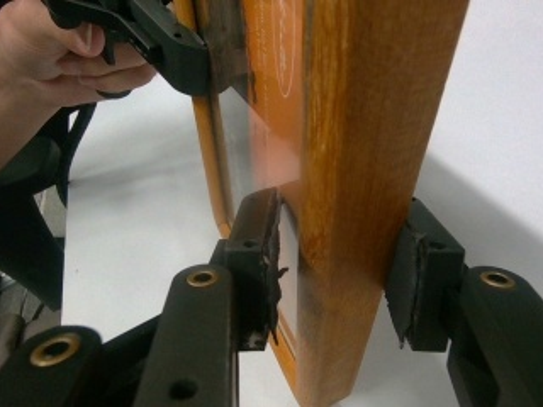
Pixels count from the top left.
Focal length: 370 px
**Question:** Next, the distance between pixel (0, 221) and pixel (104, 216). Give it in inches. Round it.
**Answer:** 7 in

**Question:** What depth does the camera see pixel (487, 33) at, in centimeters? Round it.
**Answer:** 30 cm

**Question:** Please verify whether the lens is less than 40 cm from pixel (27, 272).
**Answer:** no

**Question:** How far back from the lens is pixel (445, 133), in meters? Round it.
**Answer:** 0.24 m

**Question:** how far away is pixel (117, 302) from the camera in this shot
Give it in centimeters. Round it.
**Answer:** 25 cm

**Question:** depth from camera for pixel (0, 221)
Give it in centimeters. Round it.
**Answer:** 41 cm

